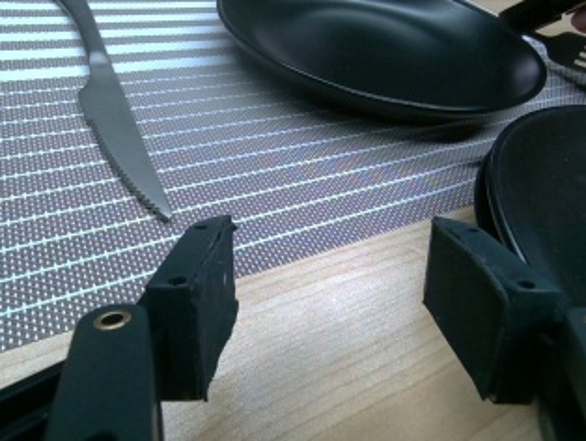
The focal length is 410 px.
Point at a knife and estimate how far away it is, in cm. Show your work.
Location: (103, 98)
Opposite edges: (86, 121), (128, 104)
Size in the image = sqrt((128 - 86)^2 + (121 - 104)^2) = 45 px
Physical size: about 2.2 cm
Depth = focal length * physical size / size in the image = 410 * 2.2 / 45 = 20.0 cm
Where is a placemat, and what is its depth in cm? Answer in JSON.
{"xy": [325, 176], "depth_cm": 18.7}
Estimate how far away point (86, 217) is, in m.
0.148
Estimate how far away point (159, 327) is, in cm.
7.1
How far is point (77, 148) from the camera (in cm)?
17.3
